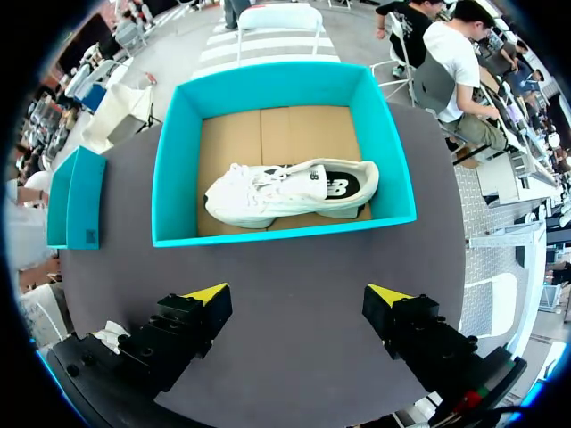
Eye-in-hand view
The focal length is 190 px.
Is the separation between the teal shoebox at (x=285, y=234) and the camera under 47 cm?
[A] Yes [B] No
[A] Yes

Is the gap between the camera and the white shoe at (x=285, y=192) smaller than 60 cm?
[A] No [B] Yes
[B] Yes

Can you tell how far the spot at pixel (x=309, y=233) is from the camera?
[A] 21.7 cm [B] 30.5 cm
[A] 21.7 cm

